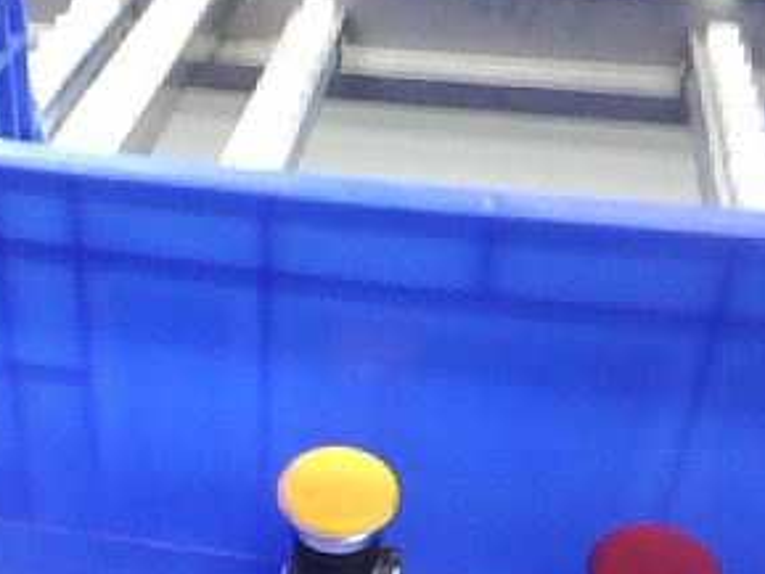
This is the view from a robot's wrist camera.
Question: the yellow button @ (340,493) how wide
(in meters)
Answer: approx. 0.036m

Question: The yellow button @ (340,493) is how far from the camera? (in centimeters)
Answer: approx. 39.0cm

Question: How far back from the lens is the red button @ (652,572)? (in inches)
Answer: approx. 14.4in

